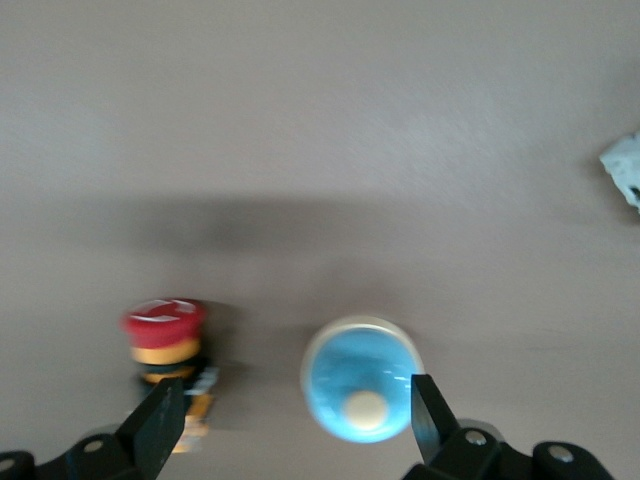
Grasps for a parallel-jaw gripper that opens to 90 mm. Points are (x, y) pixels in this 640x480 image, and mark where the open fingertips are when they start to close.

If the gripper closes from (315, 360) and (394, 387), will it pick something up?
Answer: No

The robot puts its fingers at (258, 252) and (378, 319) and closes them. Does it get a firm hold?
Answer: No

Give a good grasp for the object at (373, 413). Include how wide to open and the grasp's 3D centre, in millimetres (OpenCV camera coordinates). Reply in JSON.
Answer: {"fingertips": [[289, 370], [442, 363]], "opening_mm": 82, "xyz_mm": [23, 68, 208]}

